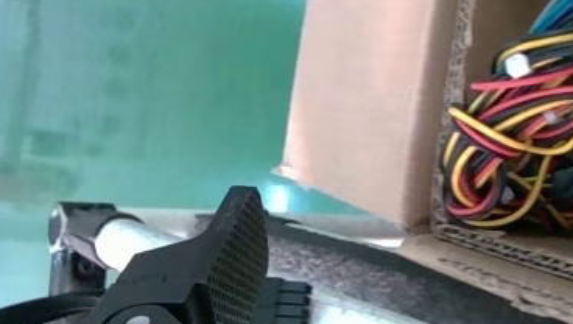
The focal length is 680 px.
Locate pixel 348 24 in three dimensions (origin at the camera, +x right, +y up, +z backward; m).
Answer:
(0.028, 0.060, -0.297)

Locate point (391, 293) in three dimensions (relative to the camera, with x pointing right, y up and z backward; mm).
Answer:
(50, -62, -315)

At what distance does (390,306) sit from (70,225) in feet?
0.72

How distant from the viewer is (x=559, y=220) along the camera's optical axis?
22.0 cm

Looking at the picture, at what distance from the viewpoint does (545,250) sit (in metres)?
0.19

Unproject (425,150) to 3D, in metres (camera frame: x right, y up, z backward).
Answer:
(0.049, 0.004, -0.234)

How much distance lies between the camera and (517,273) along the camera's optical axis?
0.19 metres

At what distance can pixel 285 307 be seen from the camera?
24.1 centimetres

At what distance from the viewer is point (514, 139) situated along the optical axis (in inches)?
7.54

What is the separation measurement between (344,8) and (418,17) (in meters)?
0.07

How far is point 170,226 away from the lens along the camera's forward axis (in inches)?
16.07

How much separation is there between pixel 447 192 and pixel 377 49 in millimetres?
74

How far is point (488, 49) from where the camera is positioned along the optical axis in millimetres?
230

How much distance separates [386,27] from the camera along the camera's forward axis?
262 mm

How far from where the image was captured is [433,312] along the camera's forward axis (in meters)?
0.29
